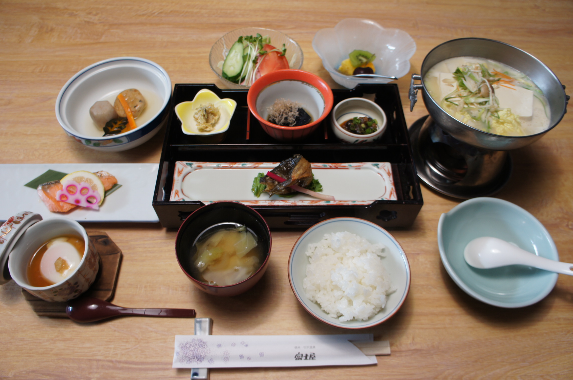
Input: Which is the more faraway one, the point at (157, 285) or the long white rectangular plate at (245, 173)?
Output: the long white rectangular plate at (245, 173)
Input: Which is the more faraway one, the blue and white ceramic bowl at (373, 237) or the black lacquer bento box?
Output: the black lacquer bento box
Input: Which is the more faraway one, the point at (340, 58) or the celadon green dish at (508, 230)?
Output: the point at (340, 58)
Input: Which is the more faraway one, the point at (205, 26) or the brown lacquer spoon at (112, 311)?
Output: the point at (205, 26)
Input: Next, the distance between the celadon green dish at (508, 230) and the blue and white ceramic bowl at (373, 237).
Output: about 14.5 centimetres
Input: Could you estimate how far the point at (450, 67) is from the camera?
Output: about 43.6 centimetres
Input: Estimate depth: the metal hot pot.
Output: about 39.2 centimetres
